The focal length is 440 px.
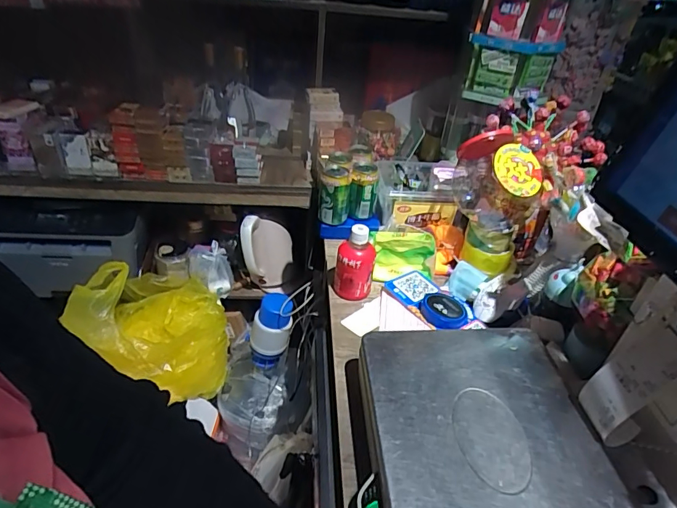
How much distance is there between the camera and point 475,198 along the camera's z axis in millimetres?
940

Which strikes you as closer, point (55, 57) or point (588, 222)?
point (588, 222)

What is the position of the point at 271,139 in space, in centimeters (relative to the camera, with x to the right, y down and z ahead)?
(-20.9, -35.8, 138.6)

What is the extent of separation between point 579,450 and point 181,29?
1.28 m

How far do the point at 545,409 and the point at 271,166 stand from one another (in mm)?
969

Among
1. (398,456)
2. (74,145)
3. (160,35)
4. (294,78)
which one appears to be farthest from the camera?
(294,78)

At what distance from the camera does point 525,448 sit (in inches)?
19.67

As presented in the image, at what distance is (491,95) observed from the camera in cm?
100.4

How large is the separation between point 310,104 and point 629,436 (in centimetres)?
105.2

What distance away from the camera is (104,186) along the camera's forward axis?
114.1cm

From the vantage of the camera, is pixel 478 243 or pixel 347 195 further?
pixel 347 195

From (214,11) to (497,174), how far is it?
3.046ft

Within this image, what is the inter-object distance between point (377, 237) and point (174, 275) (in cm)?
73.7

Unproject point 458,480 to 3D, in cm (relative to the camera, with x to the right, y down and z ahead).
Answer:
(12.6, 23.8, 46.7)

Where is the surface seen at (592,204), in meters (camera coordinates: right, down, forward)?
(0.304, -0.059, 0.531)

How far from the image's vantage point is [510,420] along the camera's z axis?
531 millimetres

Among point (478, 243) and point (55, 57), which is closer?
point (478, 243)

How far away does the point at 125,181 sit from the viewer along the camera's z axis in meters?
1.14

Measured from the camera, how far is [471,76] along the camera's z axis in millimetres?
1012

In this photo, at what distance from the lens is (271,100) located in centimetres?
146.4

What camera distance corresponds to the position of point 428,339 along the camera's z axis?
636mm

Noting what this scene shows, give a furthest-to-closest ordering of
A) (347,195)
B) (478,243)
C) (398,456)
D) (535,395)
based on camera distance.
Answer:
(347,195), (478,243), (535,395), (398,456)

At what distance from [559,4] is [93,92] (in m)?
1.20
